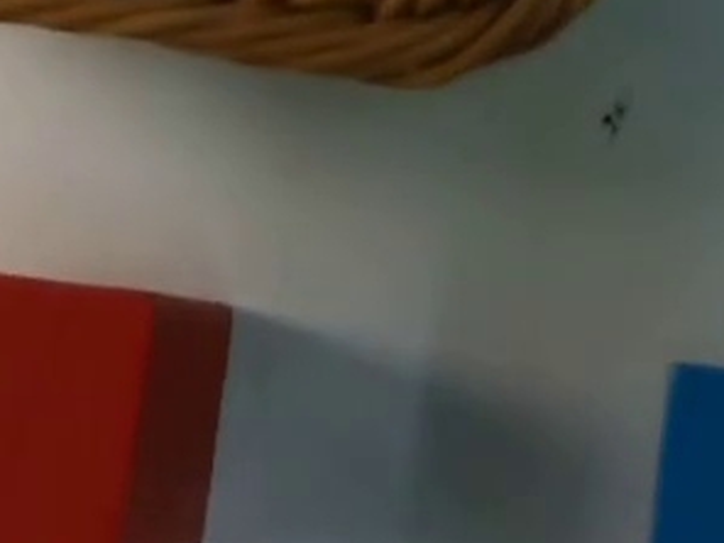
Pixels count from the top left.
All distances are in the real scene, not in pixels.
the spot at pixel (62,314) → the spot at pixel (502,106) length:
9.6 cm
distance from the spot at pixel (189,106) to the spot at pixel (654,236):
9.6 cm
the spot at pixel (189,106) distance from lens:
30.4 cm
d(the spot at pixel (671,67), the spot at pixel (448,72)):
7.9 cm
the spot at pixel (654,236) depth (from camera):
28.6 cm
